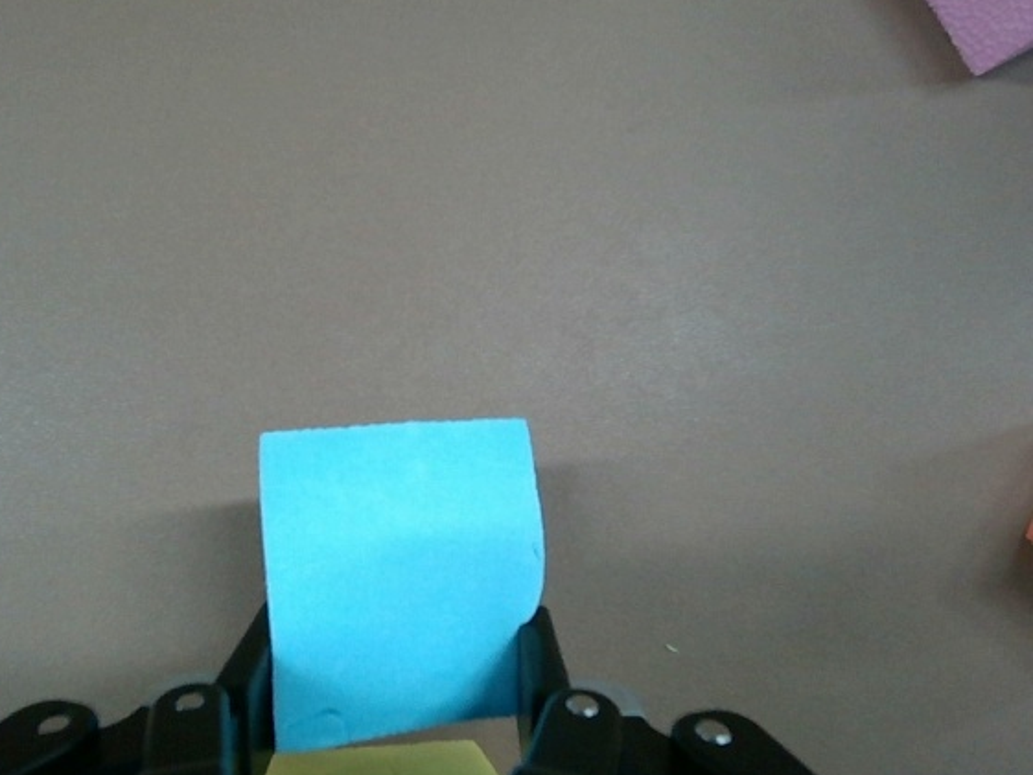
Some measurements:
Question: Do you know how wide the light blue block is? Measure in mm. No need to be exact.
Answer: Approximately 54 mm.

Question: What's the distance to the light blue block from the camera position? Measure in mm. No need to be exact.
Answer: Depth: 138 mm.

